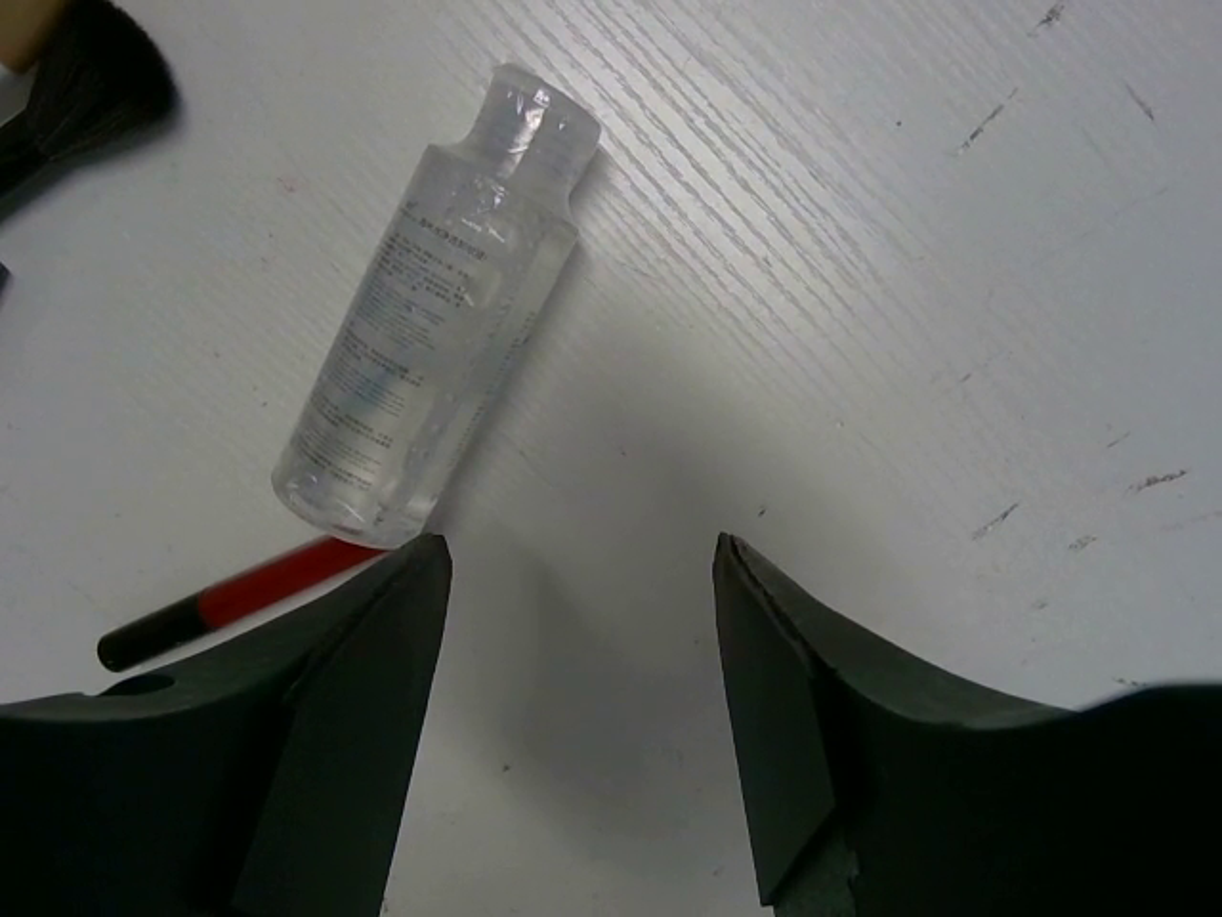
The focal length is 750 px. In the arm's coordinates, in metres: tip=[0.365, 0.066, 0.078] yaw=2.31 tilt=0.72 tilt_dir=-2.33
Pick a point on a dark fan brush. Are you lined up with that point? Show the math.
Dark fan brush: pixel (104, 85)
Spot straight below the gripper: (605, 487)
Offset right in the picture ≈ -0.128 m
Offset up in the picture ≈ 0.106 m
Picture right, in the arm's axes = (cos(yaw), sin(yaw)) = (cos(2.31), sin(2.31)) = (-0.674, 0.739)
Picture up, in the arm's axes = (-sin(yaw), cos(yaw)) = (-0.739, -0.674)
Move = offset right × picture right + offset up × picture up = -0.128 × (-0.674, 0.739) + 0.106 × (-0.739, -0.674) = (0.008, -0.166) m
New position = tip + move = (0.365, 0.066) + (0.008, -0.166) = (0.373, -0.100) m
Distance to move = √(0.008² + (-0.166)²) = 0.166 m
Lined up (within 0.02 m)? 0.166 ≥ 0.02, so no
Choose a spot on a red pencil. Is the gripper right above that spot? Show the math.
Red pencil: pixel (316, 562)
Spot straight below the gripper: (605, 487)
Offset right in the picture ≈ -0.084 m
Offset up in the picture ≈ -0.022 m
Picture right, in the arm's axes = (cos(yaw), sin(yaw)) = (cos(2.31), sin(2.31)) = (-0.674, 0.739)
Picture up, in the arm's axes = (-sin(yaw), cos(yaw)) = (-0.739, -0.674)
Move = offset right × picture right + offset up × picture up = -0.084 × (-0.674, 0.739) + (-0.022) × (-0.739, -0.674) = (0.073, -0.047) m
New position = tip + move = (0.365, 0.066) + (0.073, -0.047) = (0.438, 0.019) m
Distance to move = √(0.073² + (-0.047)²) = 0.087 m
Lined up (within 0.02 m)? 0.087 ≥ 0.02, so no
